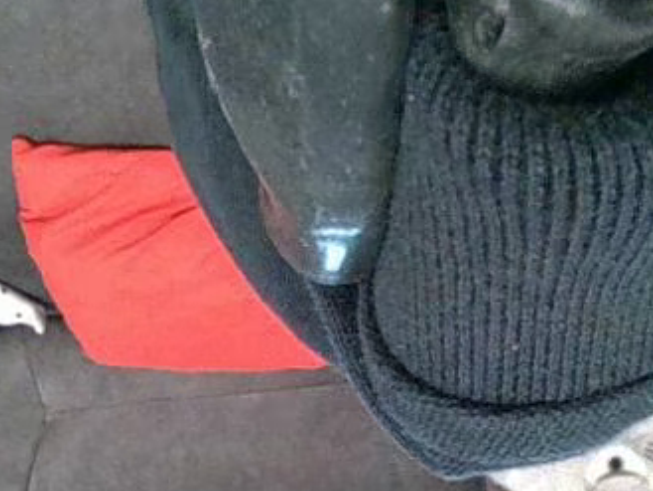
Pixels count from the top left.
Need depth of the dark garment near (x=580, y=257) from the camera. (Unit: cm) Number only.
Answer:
6.4
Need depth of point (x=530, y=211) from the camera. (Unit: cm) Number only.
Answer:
6.2
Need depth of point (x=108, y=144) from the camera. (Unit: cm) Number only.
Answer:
72.8
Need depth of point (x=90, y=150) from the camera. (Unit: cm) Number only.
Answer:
72.0
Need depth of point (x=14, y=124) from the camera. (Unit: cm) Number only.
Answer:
71.0
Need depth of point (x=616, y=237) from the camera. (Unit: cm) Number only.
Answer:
6.3
